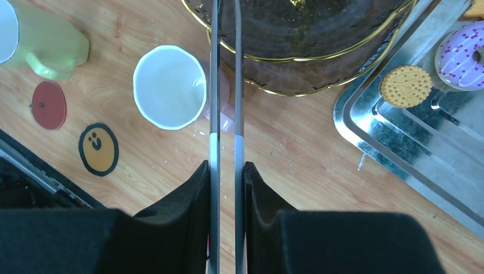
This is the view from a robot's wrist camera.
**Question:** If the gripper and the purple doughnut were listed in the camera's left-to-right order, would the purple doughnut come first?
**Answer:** no

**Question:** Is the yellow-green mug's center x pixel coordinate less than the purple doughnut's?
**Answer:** yes

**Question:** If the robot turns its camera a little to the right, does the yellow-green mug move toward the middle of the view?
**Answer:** no

